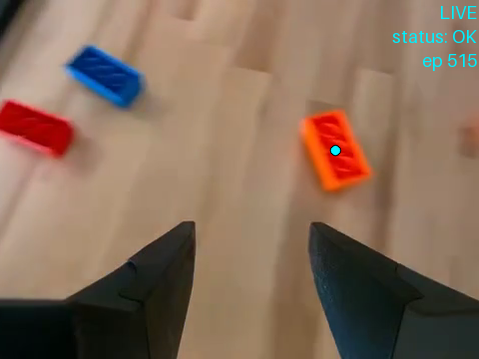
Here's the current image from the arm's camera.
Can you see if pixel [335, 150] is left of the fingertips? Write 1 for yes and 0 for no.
0
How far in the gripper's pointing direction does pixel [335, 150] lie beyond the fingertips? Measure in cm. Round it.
About 17 cm.
